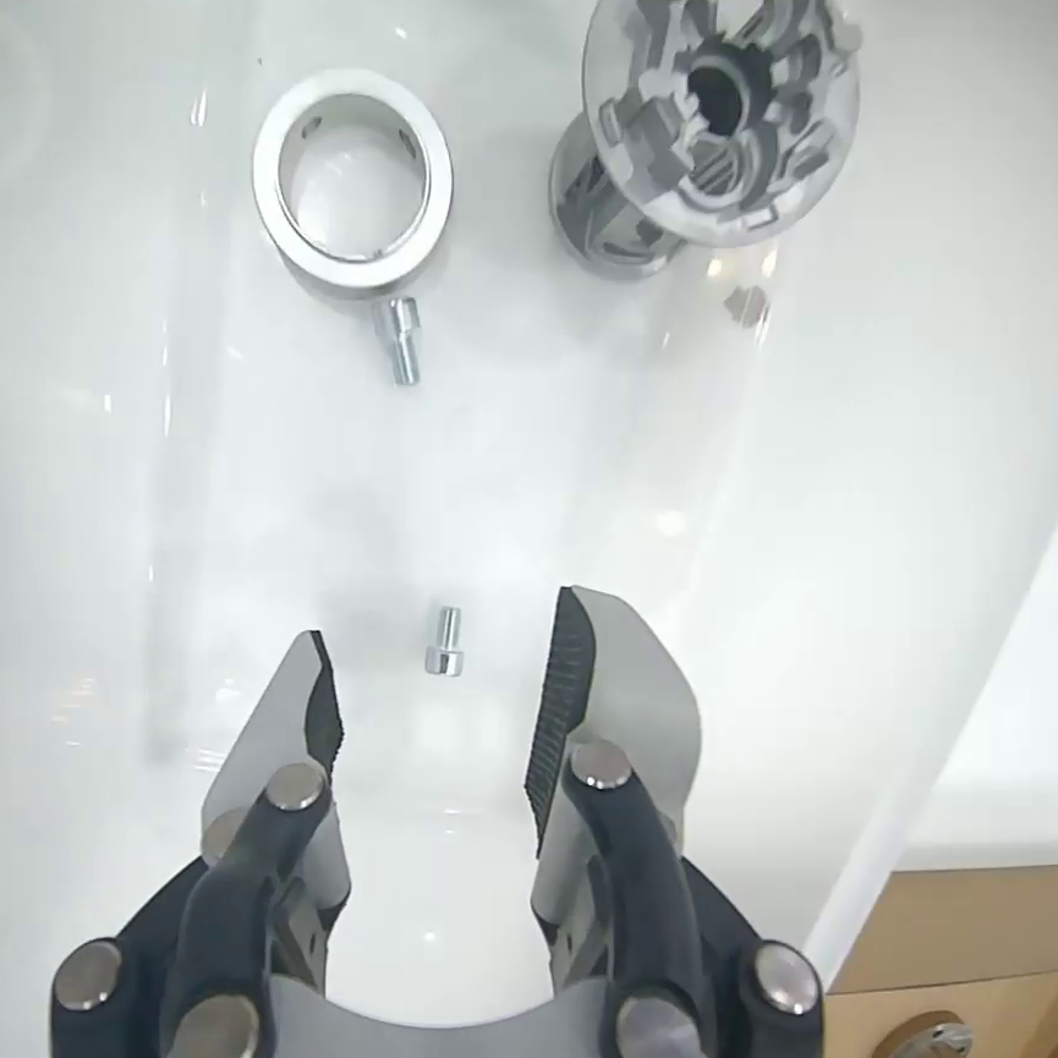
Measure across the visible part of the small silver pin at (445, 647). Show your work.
Real size ≈ 2.4 cm
Opposite edges: (442, 675), (450, 607)
Size in pixels = √((450 − 442)² + (675 − 607)²) = 68 px
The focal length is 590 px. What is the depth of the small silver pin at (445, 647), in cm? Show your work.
Distance = focal length × real size ÷ size in pixels = 590 × 2.4 ÷ 68 = 20.8 cm
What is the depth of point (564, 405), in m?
0.182
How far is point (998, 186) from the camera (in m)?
0.174
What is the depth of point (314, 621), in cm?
19.4
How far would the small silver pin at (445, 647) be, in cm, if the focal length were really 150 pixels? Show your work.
Distance = focal length × real size ÷ size in pixels = 150 × 2.4 ÷ 68 = 5.3 cm
